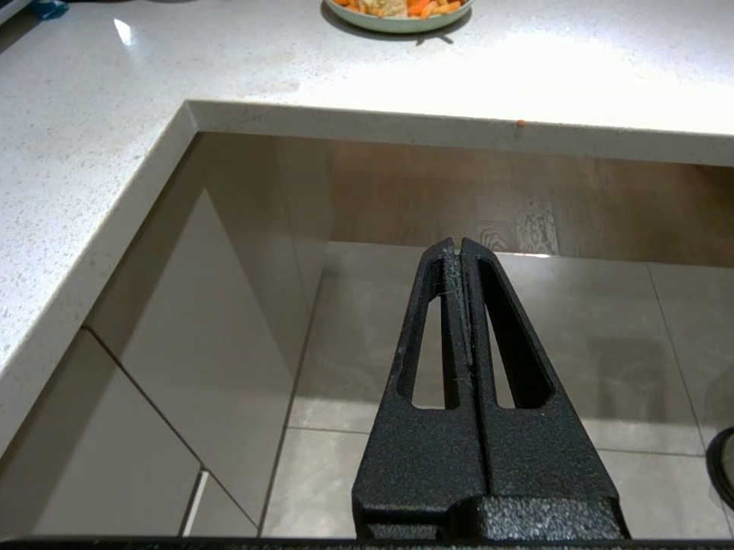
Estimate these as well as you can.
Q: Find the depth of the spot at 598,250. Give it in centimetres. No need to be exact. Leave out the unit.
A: 155
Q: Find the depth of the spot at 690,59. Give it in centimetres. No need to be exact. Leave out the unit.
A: 57
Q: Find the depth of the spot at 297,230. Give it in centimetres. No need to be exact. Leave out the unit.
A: 108
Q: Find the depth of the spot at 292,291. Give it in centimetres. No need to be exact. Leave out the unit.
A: 110
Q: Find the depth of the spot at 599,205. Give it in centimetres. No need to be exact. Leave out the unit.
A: 170
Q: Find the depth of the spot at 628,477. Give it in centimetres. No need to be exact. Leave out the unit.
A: 107
